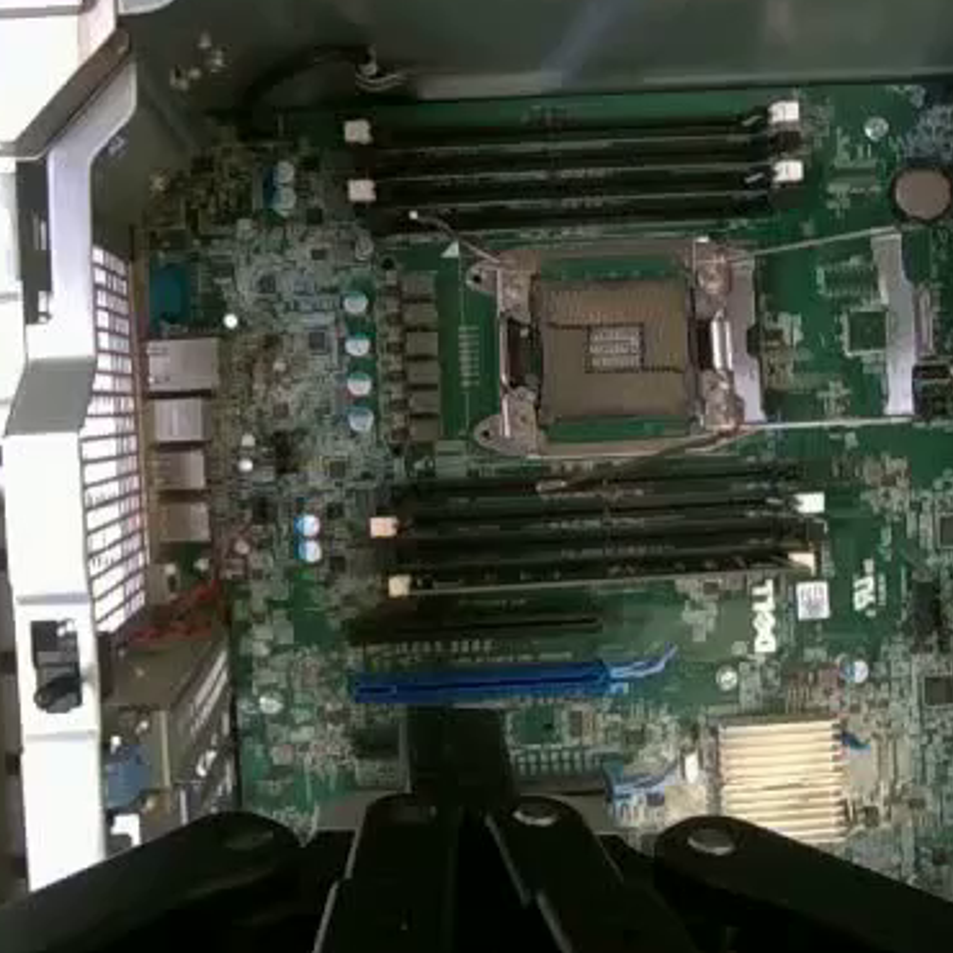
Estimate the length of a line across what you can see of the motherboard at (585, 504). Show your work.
Actual span ≈ 24.8 cm
Endpoints: (570, 100), (596, 797)
Apparent span = √((596 - 570)² + (797 - 100)²) = 697 px
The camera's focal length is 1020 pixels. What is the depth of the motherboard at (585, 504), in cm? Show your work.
Distance = focal length · actual span / apparent span = 1020 · 24.8 / 697 = 36.3 cm
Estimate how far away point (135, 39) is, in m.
0.23
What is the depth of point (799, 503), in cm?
34.5
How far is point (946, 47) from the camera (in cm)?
32.7
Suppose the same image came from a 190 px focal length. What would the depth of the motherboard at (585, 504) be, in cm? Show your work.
Distance = focal length · actual span / apparent span = 190 · 24.8 / 697 = 6.8 cm
